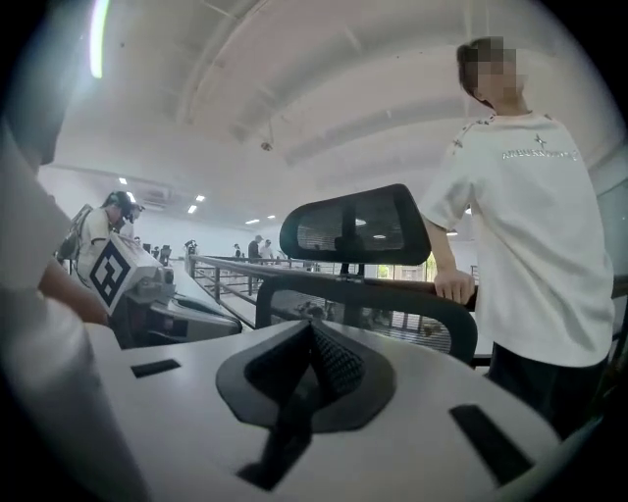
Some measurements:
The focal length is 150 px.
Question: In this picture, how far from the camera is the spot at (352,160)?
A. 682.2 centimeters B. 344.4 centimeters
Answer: B.

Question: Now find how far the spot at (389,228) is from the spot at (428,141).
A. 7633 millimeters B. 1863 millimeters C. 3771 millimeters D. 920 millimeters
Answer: C.

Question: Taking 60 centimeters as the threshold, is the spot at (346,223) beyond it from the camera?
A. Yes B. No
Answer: B.

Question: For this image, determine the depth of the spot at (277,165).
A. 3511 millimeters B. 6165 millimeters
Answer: A.

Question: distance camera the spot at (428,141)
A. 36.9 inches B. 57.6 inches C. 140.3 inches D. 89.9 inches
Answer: D.

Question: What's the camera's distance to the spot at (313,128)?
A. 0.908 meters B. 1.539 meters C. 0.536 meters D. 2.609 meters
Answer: D.

